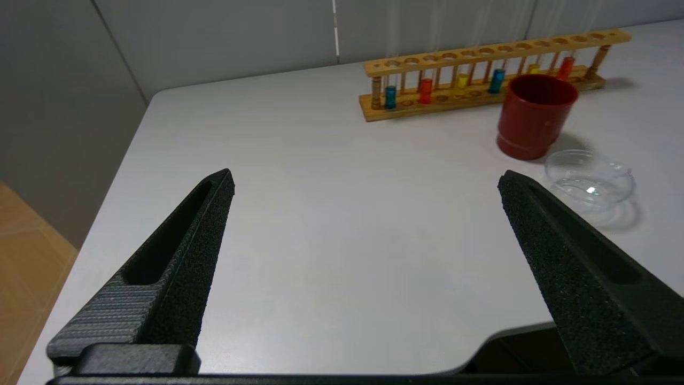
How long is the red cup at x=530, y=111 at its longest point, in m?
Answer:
0.114
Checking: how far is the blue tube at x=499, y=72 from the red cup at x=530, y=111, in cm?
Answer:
16.6
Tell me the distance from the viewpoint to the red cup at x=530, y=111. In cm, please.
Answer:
42.0
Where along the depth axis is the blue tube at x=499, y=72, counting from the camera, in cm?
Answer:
55.5
